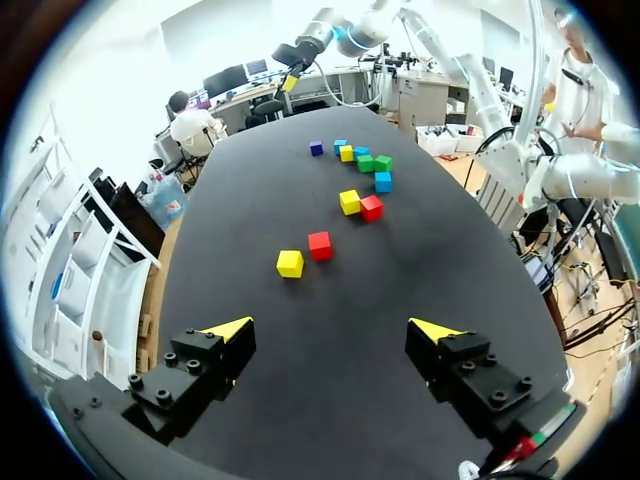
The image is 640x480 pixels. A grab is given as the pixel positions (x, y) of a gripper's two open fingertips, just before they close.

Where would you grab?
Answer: [[305, 252], [337, 247]]

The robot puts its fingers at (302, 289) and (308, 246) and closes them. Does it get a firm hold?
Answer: No

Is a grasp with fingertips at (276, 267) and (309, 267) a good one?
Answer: Yes

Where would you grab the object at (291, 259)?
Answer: [[286, 288], [298, 248]]

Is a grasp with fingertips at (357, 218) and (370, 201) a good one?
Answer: Yes

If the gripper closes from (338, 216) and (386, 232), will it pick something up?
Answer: No

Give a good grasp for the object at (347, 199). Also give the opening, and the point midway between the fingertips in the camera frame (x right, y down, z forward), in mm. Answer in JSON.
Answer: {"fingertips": [[337, 205], [385, 212]], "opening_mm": 90, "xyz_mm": [57, -66, 378]}

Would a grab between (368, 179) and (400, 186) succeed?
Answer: Yes

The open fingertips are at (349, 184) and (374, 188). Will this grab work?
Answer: No

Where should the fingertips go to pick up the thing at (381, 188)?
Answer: [[370, 186], [394, 185]]

